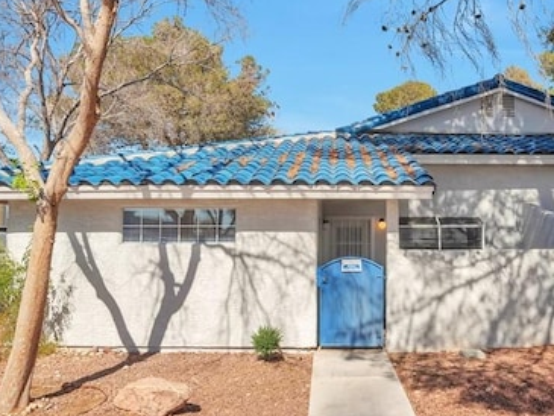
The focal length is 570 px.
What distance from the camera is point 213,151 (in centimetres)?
1226

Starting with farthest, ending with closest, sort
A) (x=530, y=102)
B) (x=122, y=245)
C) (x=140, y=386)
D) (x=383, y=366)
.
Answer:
(x=530, y=102) > (x=122, y=245) > (x=383, y=366) > (x=140, y=386)

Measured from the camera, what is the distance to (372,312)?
31.0 feet

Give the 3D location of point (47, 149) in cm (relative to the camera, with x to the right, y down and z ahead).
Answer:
(-603, -155, 1615)

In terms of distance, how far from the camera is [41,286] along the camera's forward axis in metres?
6.94

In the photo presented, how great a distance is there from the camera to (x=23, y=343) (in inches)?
269

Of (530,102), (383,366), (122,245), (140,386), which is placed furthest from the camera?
(530,102)

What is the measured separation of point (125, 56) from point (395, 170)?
13.0 m

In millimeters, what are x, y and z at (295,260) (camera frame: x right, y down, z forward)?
(323, 884, 9658)

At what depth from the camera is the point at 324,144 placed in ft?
42.1

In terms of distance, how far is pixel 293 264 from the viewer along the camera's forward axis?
9.64 meters

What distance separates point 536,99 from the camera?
1281cm

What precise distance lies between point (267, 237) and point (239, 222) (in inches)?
21.6

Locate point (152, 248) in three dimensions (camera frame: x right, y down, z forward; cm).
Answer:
(-205, 68, 991)

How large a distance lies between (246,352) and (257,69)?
23043mm

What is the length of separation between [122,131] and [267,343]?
15731 millimetres

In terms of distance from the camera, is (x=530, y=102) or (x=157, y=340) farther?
(x=530, y=102)

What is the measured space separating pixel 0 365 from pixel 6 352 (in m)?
0.32

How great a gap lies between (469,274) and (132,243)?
18.5 feet

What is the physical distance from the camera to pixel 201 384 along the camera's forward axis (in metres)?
7.78

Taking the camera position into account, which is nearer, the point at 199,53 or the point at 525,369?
the point at 525,369

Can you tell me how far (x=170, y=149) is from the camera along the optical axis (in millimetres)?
12602

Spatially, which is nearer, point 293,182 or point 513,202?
point 293,182
